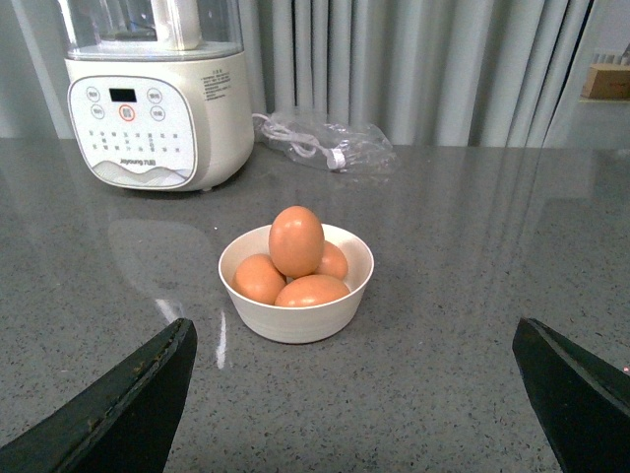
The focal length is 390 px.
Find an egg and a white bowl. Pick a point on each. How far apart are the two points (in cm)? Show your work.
Egg: pixel (296, 234), depth: about 28.2 cm
White bowl: pixel (281, 324), depth: about 27.0 cm
Offset in the image plane: about 6.3 cm
Depth offset = 28.2 - 27.0 = 1.2 cm
Straight-line distance = sqrt(offset in the image plane^2 + depth offset^2) = sqrt(6.3^2 + 1.2^2) = 6.4 cm
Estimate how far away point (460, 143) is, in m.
0.723
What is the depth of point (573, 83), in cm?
65.1
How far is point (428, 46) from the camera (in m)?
0.647
